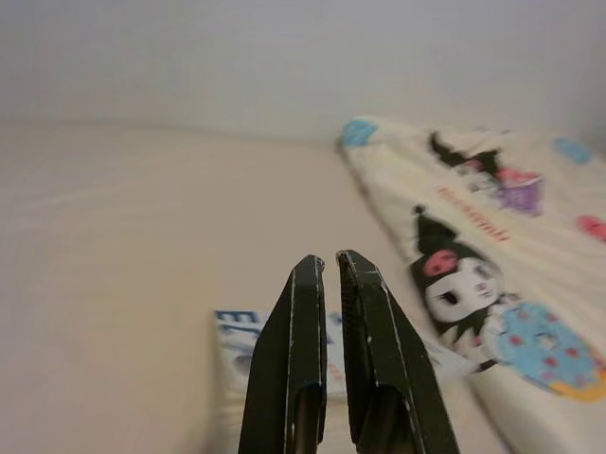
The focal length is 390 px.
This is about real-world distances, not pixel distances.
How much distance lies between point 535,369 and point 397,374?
0.361m

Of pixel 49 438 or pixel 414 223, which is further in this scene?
pixel 414 223

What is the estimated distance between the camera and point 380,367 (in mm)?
68

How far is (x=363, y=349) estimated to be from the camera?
0.242ft

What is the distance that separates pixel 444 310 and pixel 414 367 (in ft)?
1.269

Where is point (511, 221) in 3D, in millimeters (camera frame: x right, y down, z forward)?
(355, -12, 660)

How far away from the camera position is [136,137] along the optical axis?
29.32 inches

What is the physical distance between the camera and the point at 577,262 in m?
0.588

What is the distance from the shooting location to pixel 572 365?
376 millimetres

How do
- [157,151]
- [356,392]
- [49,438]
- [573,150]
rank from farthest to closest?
[573,150] → [157,151] → [49,438] → [356,392]

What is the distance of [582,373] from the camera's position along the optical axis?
1.220 ft

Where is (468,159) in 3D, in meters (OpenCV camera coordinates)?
(0.345, -0.147, 0.814)

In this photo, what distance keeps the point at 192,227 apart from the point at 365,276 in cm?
44.5

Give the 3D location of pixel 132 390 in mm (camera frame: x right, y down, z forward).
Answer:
(-137, 128, 305)

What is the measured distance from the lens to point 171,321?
1.199 ft

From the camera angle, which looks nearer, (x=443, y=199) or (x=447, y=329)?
(x=447, y=329)

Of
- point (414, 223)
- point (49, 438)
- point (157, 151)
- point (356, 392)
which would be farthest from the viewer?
point (157, 151)

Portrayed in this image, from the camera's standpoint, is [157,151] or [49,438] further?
[157,151]

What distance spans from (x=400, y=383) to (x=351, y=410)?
0.015 meters

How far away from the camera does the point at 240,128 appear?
2.702 ft

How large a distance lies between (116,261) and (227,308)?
0.142 meters

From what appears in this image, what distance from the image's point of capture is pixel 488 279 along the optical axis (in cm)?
44.5

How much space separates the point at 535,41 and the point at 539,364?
755mm
